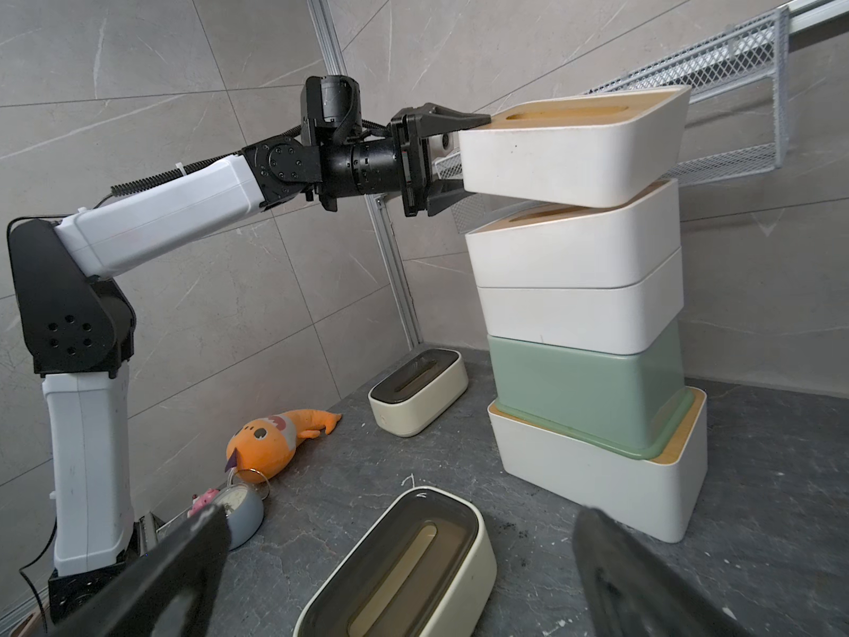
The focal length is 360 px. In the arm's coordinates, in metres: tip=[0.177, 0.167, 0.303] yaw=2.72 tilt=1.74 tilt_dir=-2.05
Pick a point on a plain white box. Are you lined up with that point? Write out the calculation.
Plain white box: pixel (575, 311)
Where the gripper would land if lowered straight down: below the picture
Error right in the picture ≈ 0.147 m
Error up in the picture ≈ 0.246 m
Picture right, in the arm's axes = (cos(yaw), sin(yaw)) = (cos(2.72), sin(2.72)) = (-0.912, 0.409)
Picture up, in the arm's axes = (-sin(yaw), cos(yaw)) = (-0.409, -0.912)
Move = error right · picture right + error up · picture up = 0.147 · (-0.912, 0.409) + 0.246 · (-0.409, -0.912) = (-0.235, -0.164) m
New position = tip + move = (0.177, 0.167) + (-0.235, -0.164) = (-0.058, 0.003) m
Distance to move = √((-0.235)² + (-0.164)²) = 0.287 m
Lined up (within 0.02 m)? 0.287 ≥ 0.02, so no
